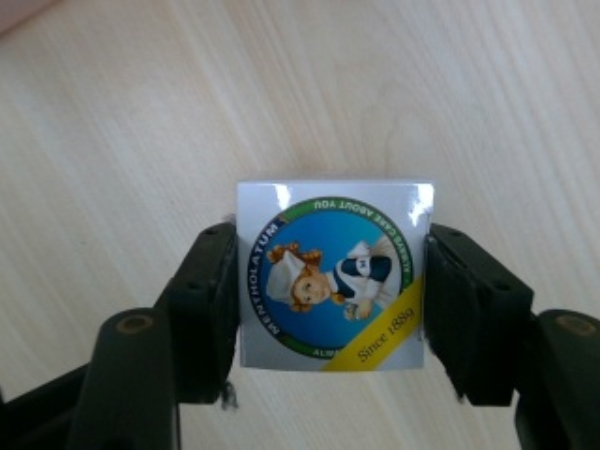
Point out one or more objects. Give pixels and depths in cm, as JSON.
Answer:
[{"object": "small Mentholatum box", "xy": [332, 274], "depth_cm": 9.5}]

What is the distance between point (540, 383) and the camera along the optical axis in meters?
0.066

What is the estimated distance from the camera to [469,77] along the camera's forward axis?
0.179 metres

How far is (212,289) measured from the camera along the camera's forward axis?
0.075 m

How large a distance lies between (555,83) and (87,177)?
0.700 feet

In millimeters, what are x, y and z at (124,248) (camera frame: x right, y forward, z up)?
(-83, 190, -11)

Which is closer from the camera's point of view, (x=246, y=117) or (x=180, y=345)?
(x=180, y=345)

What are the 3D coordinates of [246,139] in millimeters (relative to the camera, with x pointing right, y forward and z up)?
(-24, 182, 38)

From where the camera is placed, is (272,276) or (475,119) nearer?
(272,276)

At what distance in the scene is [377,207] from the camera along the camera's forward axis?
3.67 inches

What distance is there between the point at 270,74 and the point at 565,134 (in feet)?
0.441

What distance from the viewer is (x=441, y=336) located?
0.286 feet

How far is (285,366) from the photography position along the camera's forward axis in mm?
99

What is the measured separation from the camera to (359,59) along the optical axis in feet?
0.578

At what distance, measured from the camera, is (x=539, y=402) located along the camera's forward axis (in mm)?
66

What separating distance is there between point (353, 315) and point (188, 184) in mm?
117

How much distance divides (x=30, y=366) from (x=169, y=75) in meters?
0.159
